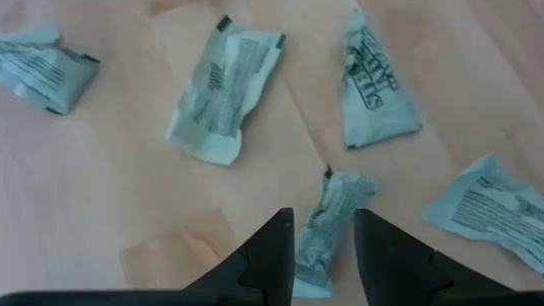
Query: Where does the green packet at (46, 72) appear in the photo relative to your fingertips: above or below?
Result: above
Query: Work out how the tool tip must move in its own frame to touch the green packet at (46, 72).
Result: left: 111 millimetres, then up: 46 millimetres, then forward: 39 millimetres
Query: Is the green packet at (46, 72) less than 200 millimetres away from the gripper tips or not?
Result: yes
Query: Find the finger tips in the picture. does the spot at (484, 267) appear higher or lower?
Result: lower
